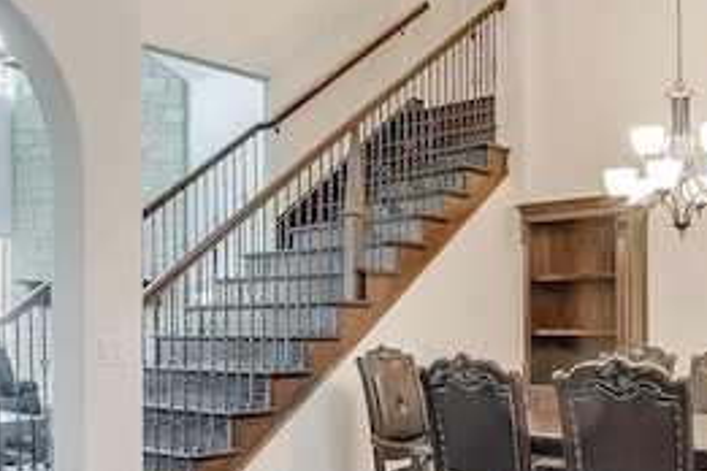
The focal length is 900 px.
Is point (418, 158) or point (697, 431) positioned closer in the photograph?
point (697, 431)

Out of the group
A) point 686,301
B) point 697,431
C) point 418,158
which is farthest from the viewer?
point 418,158

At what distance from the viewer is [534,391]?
19.5ft

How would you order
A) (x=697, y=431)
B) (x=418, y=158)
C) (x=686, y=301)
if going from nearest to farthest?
(x=697, y=431) → (x=686, y=301) → (x=418, y=158)

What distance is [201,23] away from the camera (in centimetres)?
662

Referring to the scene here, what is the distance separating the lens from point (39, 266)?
10.9m

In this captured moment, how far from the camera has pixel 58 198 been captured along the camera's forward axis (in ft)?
13.0

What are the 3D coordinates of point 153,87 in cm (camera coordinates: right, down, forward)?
(-177, -127, 835)

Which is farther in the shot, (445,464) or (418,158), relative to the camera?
(418,158)

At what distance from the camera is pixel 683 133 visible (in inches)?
169

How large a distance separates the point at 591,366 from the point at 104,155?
2.20 m

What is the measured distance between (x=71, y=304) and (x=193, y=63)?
3146 millimetres

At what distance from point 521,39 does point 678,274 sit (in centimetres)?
202

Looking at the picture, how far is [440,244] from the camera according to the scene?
19.0ft

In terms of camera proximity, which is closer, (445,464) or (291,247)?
(445,464)

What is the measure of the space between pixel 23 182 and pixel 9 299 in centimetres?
141

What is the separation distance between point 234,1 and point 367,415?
3.34 m

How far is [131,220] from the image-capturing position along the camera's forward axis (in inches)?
157

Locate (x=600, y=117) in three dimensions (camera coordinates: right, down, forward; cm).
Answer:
(173, -80, 633)

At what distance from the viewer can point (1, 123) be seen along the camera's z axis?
11.2 meters

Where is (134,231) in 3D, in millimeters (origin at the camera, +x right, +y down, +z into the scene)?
(-950, -2, 4005)

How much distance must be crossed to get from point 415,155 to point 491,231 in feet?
3.01

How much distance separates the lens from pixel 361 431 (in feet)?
17.1
